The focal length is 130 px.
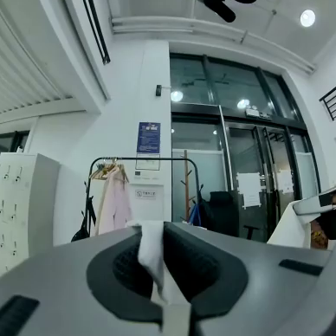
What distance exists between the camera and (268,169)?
7.032 ft

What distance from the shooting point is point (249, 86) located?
2.758 m

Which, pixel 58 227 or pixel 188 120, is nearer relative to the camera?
pixel 58 227

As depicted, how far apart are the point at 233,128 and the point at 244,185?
1.083 meters

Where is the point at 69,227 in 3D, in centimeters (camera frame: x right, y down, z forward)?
(-127.9, 82.0, 140.5)

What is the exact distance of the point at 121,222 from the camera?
3.534 ft

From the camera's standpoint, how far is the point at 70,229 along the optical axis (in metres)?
1.402

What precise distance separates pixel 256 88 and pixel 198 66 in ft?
5.365

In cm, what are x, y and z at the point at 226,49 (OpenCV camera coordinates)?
(155.1, -301.7, 245.9)

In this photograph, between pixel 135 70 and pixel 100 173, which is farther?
pixel 135 70

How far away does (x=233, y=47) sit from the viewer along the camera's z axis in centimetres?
248.2

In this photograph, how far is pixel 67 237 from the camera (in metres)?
1.376

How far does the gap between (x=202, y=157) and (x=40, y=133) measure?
2.832 metres

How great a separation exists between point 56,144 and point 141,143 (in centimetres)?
137.0

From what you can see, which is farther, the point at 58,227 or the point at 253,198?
the point at 253,198

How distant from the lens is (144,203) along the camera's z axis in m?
1.583

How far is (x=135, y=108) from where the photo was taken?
5.989 ft
